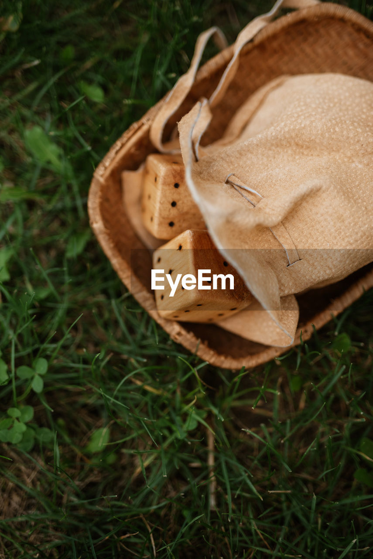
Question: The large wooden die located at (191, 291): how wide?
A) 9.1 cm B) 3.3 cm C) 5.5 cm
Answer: A)

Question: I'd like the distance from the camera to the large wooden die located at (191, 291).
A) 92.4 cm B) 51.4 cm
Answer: B)

